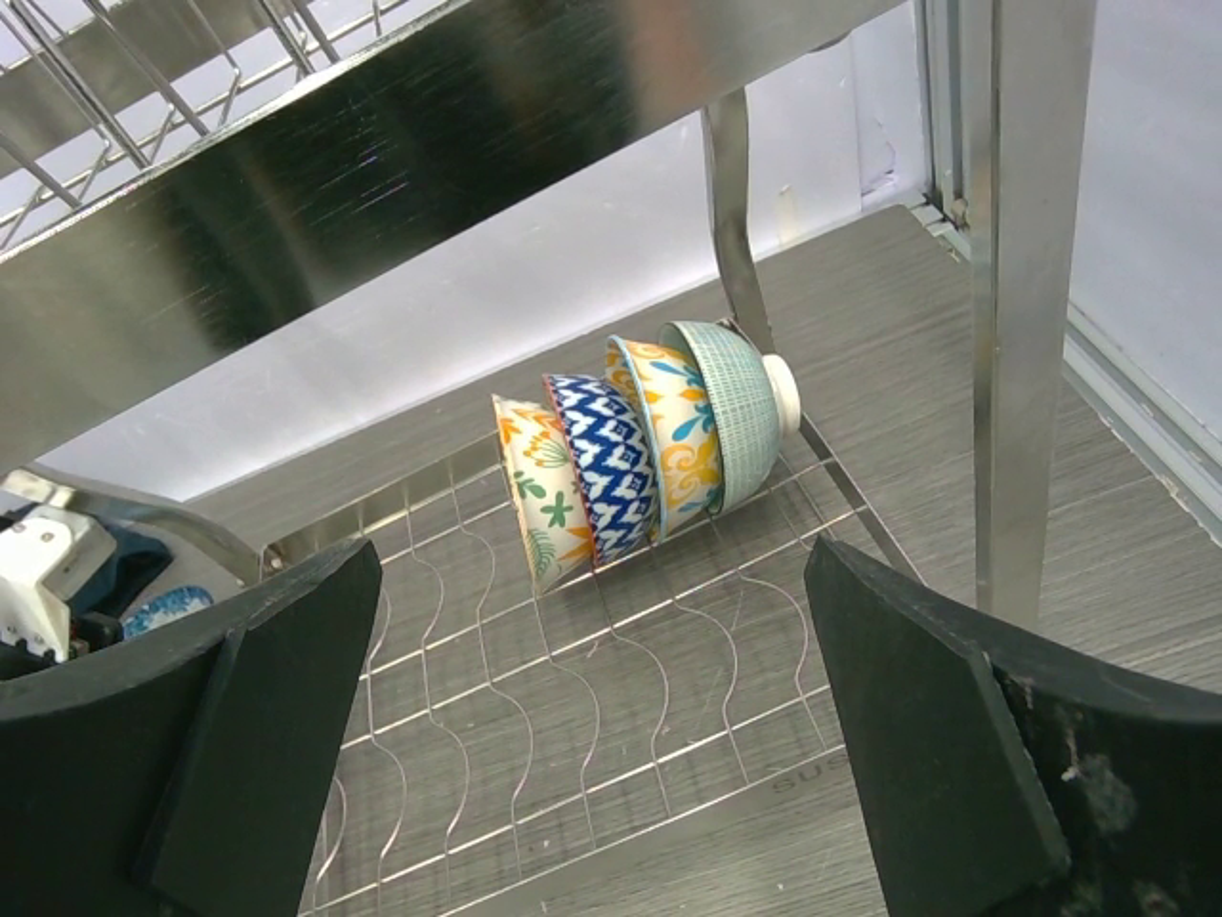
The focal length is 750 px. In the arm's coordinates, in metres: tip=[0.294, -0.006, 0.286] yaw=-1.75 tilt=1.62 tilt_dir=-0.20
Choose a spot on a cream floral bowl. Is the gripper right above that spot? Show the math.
Cream floral bowl: pixel (554, 524)
Going straight down, the gripper lands at: (821, 893)
Offset right in the image ≈ -0.088 m
Offset up in the image ≈ 0.154 m
Image right, in the arm's axes = (cos(yaw), sin(yaw)) = (cos(-1.75), sin(-1.75)) = (-0.178, -0.984)
Image up, in the arm's axes = (-sin(yaw), cos(yaw)) = (0.984, -0.178)
Move = offset right * image right + offset up * image up = -0.088 * (-0.178, -0.984) + 0.154 * (0.984, -0.178) = (0.167, 0.059) m
New position = tip + move = (0.294, -0.006) + (0.167, 0.059) = (0.461, 0.053) m
Length of the move = sqrt(0.167^2 + 0.059^2) = 0.177 m
Lined up (within 0.02 m)? 0.177 >= 0.02, so no
